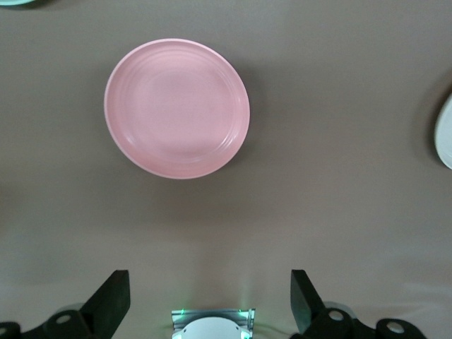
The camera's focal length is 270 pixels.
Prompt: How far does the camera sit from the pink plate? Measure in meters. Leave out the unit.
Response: 0.391

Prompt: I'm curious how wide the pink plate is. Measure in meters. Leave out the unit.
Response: 0.195

